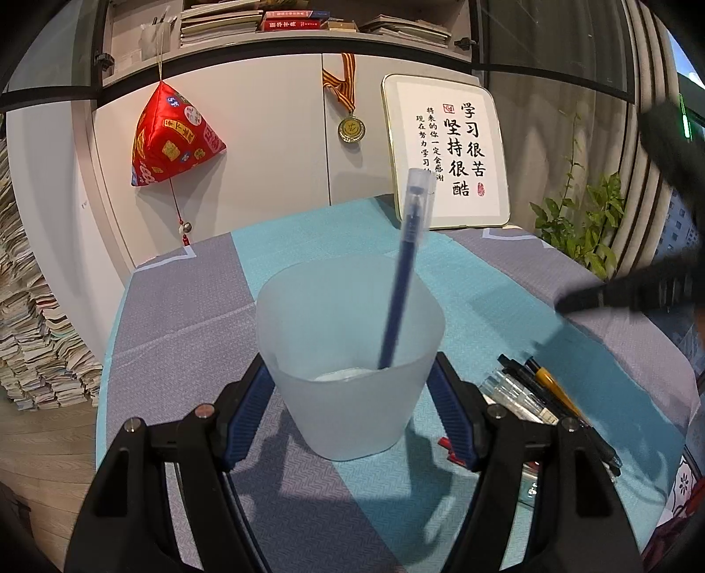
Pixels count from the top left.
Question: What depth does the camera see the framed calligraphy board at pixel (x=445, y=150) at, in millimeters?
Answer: About 336 mm.

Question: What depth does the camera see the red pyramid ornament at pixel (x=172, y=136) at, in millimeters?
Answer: About 301 mm.

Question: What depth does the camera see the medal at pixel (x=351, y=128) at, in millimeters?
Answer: About 549 mm.

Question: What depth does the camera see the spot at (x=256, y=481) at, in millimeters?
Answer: About 121 mm.

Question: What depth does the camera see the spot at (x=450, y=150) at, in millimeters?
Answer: About 337 mm.

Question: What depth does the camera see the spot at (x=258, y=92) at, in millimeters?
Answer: About 425 mm.

